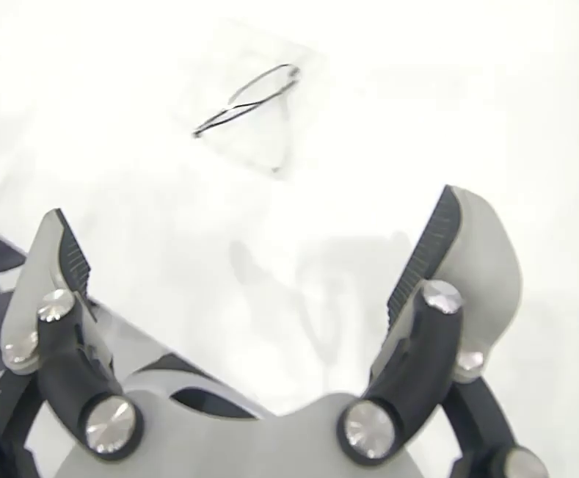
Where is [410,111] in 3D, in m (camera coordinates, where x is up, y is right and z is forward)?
(0.095, 0.093, 0.267)

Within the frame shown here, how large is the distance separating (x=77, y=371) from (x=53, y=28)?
0.457 metres

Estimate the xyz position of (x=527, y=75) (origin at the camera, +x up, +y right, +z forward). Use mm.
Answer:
(114, 168, 251)

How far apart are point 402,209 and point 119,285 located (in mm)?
250

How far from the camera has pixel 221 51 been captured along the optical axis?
0.989 ft

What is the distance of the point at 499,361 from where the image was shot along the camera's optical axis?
25.1 cm

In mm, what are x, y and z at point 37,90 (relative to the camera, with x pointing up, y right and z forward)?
(171, -288, 348)

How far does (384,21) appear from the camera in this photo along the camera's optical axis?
0.272 m

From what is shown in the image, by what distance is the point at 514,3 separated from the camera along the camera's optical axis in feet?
0.828

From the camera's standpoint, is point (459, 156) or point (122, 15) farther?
point (122, 15)

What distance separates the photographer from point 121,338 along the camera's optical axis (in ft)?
3.000

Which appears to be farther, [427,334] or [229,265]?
[229,265]

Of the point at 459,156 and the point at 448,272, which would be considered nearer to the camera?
the point at 448,272

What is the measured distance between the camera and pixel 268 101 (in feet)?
0.953

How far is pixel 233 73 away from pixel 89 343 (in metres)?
0.280

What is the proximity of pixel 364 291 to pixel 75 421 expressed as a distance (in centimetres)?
22.8

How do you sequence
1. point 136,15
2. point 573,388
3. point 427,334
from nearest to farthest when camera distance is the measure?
point 427,334, point 573,388, point 136,15

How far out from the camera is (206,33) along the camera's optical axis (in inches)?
12.00

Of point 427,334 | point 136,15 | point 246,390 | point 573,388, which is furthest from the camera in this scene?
point 136,15

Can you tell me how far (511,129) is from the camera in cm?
25.3

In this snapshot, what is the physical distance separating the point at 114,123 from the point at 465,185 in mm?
311

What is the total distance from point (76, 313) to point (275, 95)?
0.836 ft

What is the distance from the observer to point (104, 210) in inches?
12.68
